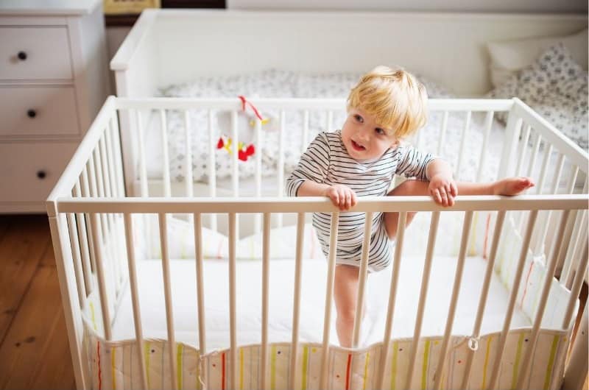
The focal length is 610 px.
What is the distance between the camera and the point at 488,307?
1.70 m

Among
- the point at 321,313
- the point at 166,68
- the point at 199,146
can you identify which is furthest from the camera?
the point at 166,68

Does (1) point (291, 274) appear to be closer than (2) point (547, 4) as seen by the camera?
Yes

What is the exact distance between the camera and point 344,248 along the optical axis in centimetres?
149

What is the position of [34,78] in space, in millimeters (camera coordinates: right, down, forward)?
(-901, -405, 2119)

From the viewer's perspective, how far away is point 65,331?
1879mm

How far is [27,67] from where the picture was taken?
2100 mm

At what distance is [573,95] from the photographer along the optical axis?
2412 millimetres

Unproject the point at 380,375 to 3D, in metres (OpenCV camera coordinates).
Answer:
(0.20, 0.42, 1.42)

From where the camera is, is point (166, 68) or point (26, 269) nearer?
point (26, 269)

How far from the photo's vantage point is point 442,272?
184 cm

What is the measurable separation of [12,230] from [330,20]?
5.10ft

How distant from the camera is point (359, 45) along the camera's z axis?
8.75 feet

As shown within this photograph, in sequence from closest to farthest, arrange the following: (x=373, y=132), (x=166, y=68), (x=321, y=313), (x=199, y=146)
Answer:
(x=373, y=132), (x=321, y=313), (x=199, y=146), (x=166, y=68)

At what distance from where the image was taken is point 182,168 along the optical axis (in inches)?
79.0

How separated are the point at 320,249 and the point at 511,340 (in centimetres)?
64

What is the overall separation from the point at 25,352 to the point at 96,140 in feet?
2.46

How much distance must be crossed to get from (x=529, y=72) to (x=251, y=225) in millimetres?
1343

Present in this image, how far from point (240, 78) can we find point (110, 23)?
2.05 ft

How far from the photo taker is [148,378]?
4.65 ft

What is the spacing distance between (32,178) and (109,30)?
2.57 feet

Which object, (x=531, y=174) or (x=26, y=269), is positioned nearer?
(x=531, y=174)

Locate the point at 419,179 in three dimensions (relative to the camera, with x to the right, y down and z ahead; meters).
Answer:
(0.30, -0.04, 1.49)
